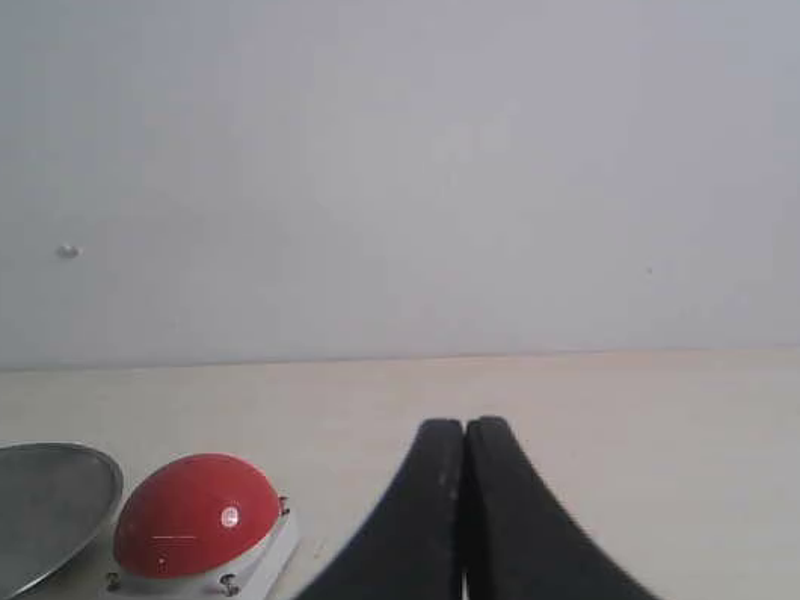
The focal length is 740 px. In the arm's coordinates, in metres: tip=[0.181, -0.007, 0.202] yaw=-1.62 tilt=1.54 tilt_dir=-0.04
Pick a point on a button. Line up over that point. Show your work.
Button: pixel (198, 514)
Going straight down, the gripper lands: below the picture
Gap right in the picture ≈ -0.150 m
Gap up in the picture ≈ 0.223 m
Picture right, in the arm's axes = (cos(yaw), sin(yaw)) = (cos(-1.62), sin(-1.62)) = (-0.049, -0.999)
Picture up, in the arm's axes = (-sin(yaw), cos(yaw)) = (0.999, -0.049)
Move = gap right × picture right + gap up × picture up = -0.150 × (-0.049, -0.999) + 0.223 × (0.999, -0.049) = (0.230, 0.139) m
New position = tip + move = (0.181, -0.007) + (0.230, 0.139) = (0.411, 0.132) m
Distance to move = √(0.230² + 0.139²) = 0.269 m
Lined up already (within 0.02 m)? 0.269 ≥ 0.02, so no
